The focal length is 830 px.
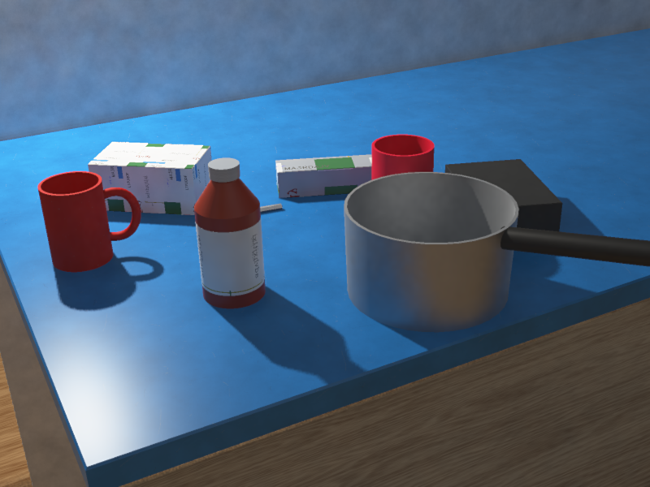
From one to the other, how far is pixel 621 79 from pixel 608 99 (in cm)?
12.7

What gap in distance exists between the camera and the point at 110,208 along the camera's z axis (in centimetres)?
104.6

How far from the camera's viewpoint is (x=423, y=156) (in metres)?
0.906

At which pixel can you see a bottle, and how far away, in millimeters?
[229,239], 798 millimeters

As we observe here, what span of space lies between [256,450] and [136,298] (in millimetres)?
972

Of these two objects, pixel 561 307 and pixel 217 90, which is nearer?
pixel 561 307

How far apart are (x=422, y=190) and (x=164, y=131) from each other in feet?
1.842

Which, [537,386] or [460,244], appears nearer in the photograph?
[460,244]

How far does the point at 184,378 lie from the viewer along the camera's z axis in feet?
2.399

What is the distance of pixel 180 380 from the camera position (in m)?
0.729

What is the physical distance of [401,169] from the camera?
906mm

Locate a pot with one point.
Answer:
[452,269]

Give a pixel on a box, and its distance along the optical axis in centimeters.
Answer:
(154, 175), 101.5 centimeters

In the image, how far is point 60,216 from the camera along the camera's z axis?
0.878 meters

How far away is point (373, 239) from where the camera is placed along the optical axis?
76.7cm

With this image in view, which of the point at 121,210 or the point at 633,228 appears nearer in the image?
the point at 633,228

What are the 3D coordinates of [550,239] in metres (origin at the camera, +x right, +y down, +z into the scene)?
(0.199, -0.003, 0.736)

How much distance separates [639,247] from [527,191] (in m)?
0.284

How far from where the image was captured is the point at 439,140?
1.248 m

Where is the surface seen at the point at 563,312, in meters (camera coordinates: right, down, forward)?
(0.238, 0.069, 0.829)
